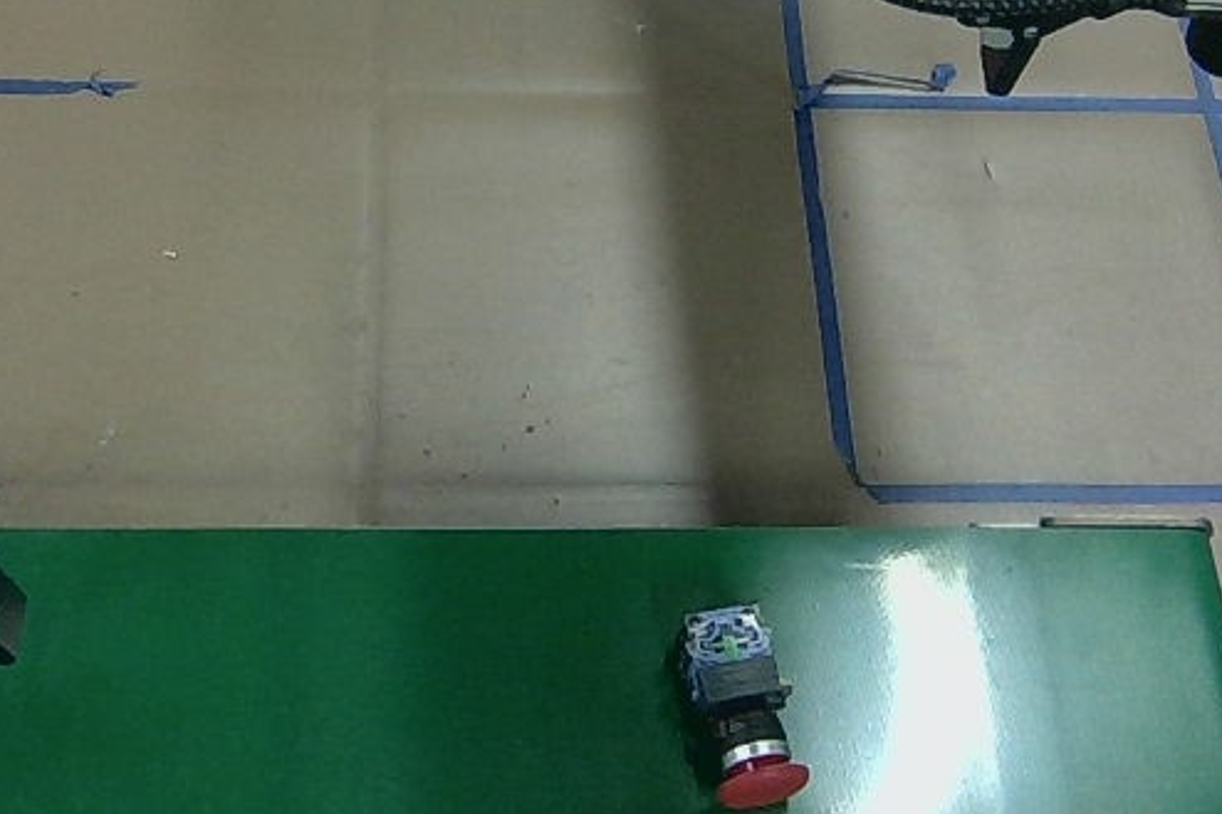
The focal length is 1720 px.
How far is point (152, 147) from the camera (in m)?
0.949
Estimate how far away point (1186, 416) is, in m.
0.900
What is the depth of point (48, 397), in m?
0.872
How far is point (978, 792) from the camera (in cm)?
72.6
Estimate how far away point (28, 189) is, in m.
0.933
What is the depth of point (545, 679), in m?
0.746
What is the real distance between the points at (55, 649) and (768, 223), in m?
0.433
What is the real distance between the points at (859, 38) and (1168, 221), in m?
0.199
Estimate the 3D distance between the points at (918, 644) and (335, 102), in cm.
43.1
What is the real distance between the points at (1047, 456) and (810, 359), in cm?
12.9
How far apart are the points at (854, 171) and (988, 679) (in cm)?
31.2
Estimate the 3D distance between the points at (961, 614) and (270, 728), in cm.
30.8
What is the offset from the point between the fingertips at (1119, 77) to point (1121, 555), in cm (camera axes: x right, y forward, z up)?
6.2, 17.0, -20.1
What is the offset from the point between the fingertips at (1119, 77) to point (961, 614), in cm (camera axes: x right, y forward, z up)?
-1.5, 15.6, -22.5
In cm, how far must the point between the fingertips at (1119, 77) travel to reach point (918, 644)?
28.3
